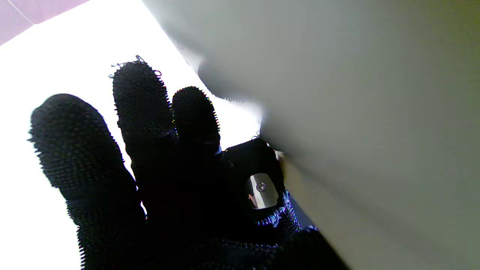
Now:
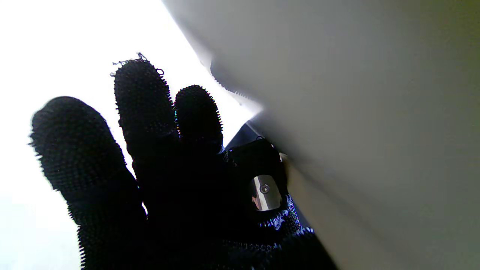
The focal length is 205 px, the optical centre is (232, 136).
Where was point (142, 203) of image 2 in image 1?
moved
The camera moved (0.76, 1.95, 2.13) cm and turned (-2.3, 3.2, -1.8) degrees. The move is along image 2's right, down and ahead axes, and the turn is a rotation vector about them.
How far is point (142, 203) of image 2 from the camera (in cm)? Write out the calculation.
Match in image 1: it moved, so can't triangulate
Estimated depth ≈ 8.7 cm
